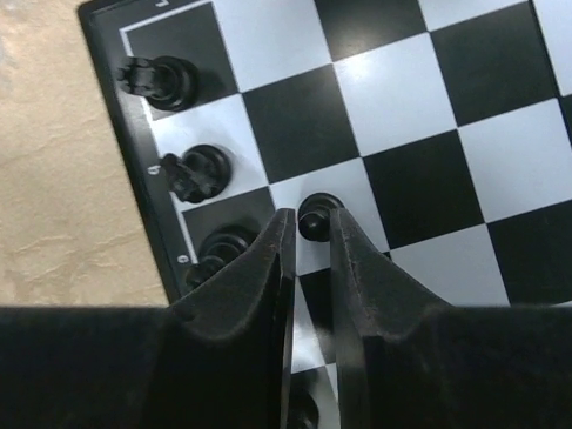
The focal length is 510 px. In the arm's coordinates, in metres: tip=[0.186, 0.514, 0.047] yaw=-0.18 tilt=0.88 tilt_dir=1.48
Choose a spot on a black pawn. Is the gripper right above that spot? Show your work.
Black pawn: pixel (309, 209)
Spot straight below the gripper: (318, 211)
Gap right in the picture ≈ -0.002 m
Gap up in the picture ≈ 0.002 m
Picture right, in the arm's axes = (cos(yaw), sin(yaw)) = (cos(-0.18), sin(-0.18)) = (0.984, -0.179)
Picture up, in the arm's axes = (-sin(yaw), cos(yaw)) = (0.179, 0.984)
Move = gap right × picture right + gap up × picture up = -0.002 × (0.984, -0.179) + 0.002 × (0.179, 0.984) = (-0.002, 0.002) m
Target = tip + move = (0.186, 0.514) + (-0.002, 0.002) = (0.184, 0.516) m
Length of the move = √((-0.002)² + 0.002²) = 0.003 m
Lined up (within 0.02 m)? 0.003 < 0.02, so yes
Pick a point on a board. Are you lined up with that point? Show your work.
Board: pixel (496, 54)
Spot straight below the gripper: (318, 211)
Gap right in the picture ≈ 0.056 m
Gap up in the picture ≈ 0.050 m
Picture right, in the arm's axes = (cos(yaw), sin(yaw)) = (cos(-0.18), sin(-0.18)) = (0.984, -0.179)
Picture up, in the arm's axes = (-sin(yaw), cos(yaw)) = (0.179, 0.984)
Move = gap right × picture right + gap up × picture up = 0.056 × (0.984, -0.179) + 0.050 × (0.179, 0.984) = (0.064, 0.039) m
Target = tip + move = (0.186, 0.514) + (0.064, 0.039) = (0.250, 0.553) m
Length of the move = √(0.064² + 0.039²) = 0.075 m
Lined up (within 0.02 m)? 0.075 ≥ 0.02, so no
